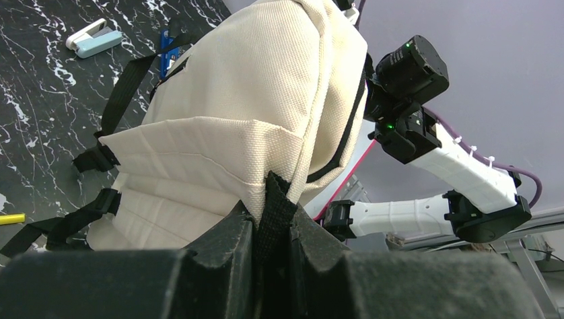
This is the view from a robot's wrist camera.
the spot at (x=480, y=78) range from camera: 0.66 meters.
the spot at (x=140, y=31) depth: 0.68 meters.
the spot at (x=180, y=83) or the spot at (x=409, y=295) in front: The spot at (x=409, y=295).
